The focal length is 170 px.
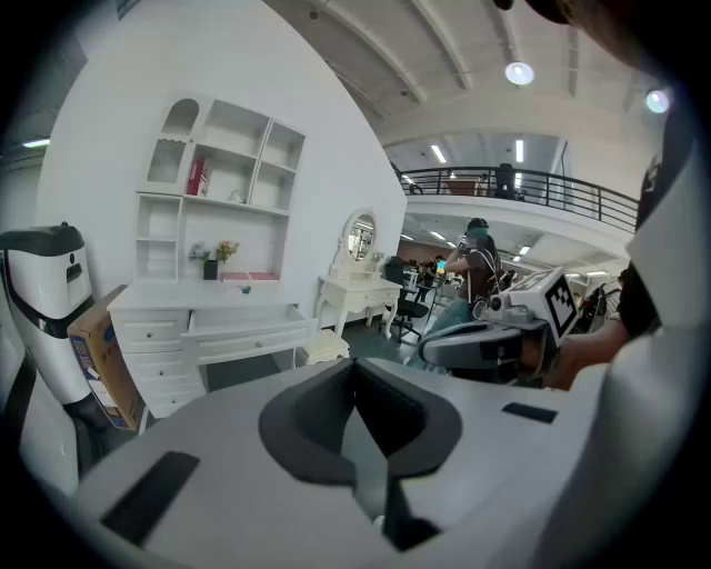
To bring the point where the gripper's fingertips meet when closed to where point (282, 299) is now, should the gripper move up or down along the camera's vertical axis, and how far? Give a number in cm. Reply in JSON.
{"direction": "down", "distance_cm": 5.6}

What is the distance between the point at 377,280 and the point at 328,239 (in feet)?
2.729

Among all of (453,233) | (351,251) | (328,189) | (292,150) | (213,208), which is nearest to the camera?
(213,208)

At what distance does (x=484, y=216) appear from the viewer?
10.258 ft

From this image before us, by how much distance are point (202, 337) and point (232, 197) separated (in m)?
0.889

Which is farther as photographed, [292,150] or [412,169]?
[412,169]

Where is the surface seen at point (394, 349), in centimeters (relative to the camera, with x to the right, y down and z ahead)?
(53.9, 88.5, 203.6)

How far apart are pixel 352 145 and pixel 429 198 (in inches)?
130.87

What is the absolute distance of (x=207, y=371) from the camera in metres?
1.035

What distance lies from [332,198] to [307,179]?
1.092 ft

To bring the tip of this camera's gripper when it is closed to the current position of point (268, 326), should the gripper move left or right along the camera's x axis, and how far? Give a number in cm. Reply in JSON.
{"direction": "left", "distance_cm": 37.6}

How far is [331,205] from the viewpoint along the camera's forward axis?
1.631m

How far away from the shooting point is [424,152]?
3.858 meters

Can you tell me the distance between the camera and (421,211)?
428.8 cm

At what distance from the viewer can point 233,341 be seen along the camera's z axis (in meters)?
0.569

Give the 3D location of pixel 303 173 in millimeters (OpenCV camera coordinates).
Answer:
(-442, -964, 1325)

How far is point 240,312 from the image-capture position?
2.638 feet

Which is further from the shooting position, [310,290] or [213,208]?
[310,290]

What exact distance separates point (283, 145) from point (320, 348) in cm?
164.5

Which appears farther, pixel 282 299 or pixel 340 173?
pixel 340 173

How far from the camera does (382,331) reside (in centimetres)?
245.4

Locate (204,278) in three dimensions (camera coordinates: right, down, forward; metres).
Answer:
(-0.986, -0.017, 0.903)

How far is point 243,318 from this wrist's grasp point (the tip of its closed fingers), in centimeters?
96.1

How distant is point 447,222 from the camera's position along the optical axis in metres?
4.429

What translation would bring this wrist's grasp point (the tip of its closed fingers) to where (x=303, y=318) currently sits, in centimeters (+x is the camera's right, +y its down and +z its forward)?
(-28.0, 15.4, 78.4)

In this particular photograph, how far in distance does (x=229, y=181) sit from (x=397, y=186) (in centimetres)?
216.3

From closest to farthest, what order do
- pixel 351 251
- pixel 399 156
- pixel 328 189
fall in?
pixel 328 189 → pixel 351 251 → pixel 399 156
